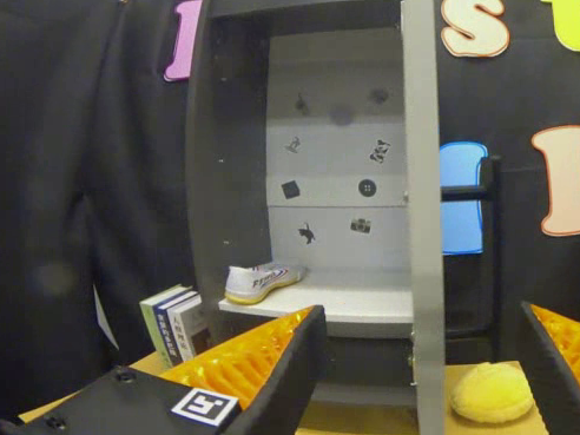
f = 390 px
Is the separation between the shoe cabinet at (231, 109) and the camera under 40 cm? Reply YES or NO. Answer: NO
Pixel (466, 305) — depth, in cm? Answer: 86.5 cm
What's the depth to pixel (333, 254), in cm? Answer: 80.9 cm
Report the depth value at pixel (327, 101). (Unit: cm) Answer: 78.4 cm
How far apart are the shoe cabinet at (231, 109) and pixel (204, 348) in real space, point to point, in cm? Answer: 54.9 cm
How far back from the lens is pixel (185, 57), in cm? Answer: 98.4 cm
